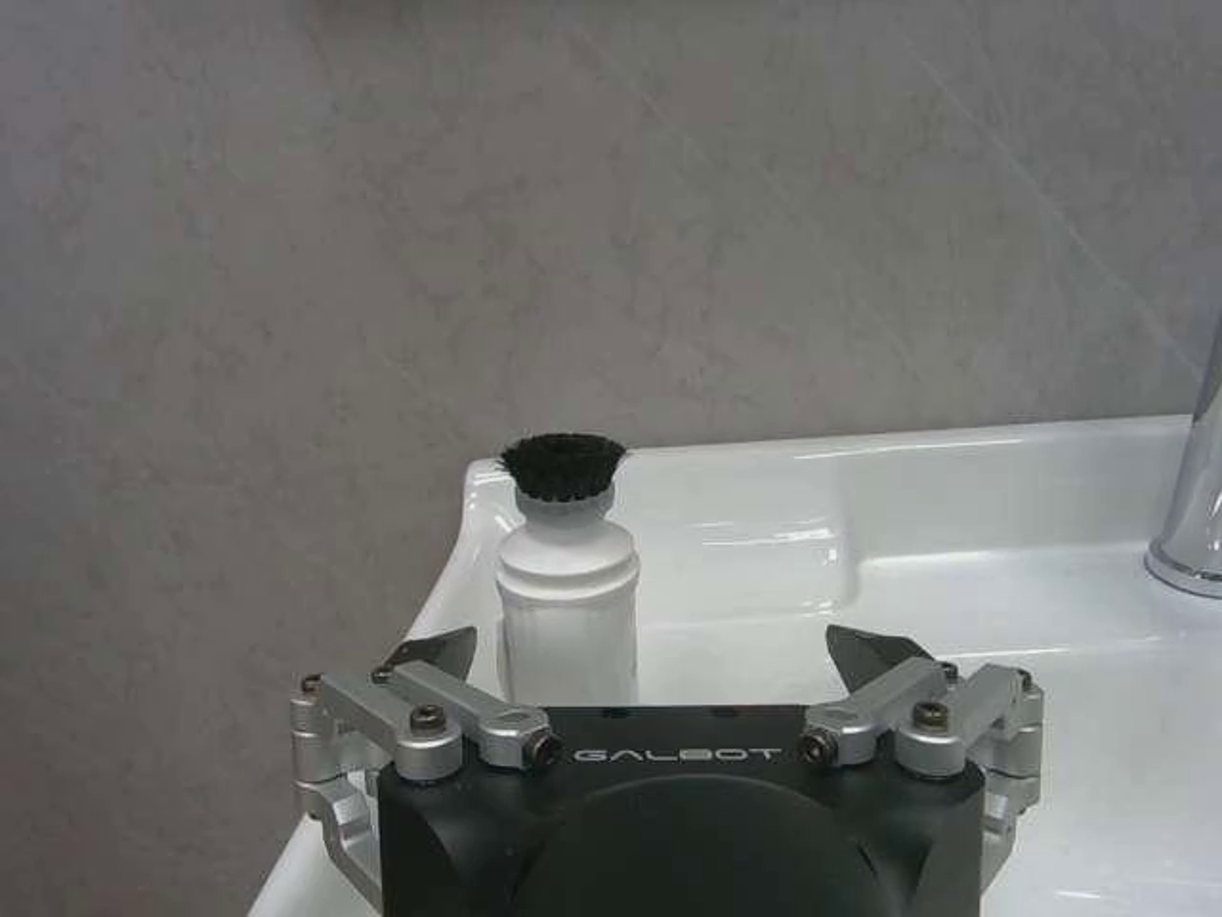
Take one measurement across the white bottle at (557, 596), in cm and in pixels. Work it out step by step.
Real size: about 3.4 cm
Edges: (503, 596), (634, 596)
Size in pixels = 634 - 503 = 131 px
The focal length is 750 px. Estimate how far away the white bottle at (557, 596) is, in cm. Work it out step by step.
Distance from the camera = focal length * real size / size in pixels = 750 * 3.4 / 131 = 19.5 cm
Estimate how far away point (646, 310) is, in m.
0.424
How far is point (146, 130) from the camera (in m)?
0.401
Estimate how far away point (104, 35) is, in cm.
38.7
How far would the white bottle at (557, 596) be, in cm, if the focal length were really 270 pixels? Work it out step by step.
Distance from the camera = focal length * real size / size in pixels = 270 * 3.4 / 131 = 7.0 cm
